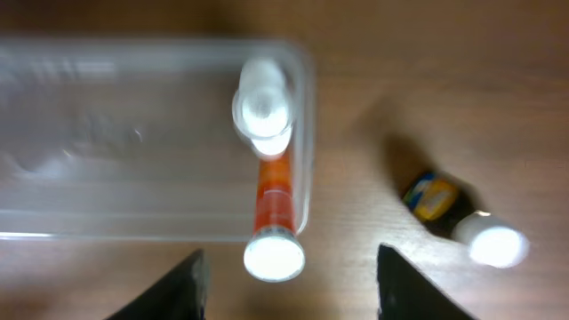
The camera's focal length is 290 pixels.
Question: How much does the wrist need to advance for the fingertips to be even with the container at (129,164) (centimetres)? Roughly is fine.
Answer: 19 cm

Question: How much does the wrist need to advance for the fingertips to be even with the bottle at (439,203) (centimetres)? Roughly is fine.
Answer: 13 cm

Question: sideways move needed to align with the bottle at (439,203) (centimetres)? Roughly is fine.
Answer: 13 cm to the right

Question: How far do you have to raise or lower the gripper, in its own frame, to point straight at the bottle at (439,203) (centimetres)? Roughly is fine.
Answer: 6 cm down

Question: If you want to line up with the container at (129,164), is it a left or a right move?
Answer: Left

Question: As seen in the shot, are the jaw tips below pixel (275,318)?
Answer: No

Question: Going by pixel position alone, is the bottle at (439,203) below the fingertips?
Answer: No

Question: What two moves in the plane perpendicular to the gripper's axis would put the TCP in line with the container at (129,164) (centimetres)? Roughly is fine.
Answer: 16 cm to the left, 6 cm down

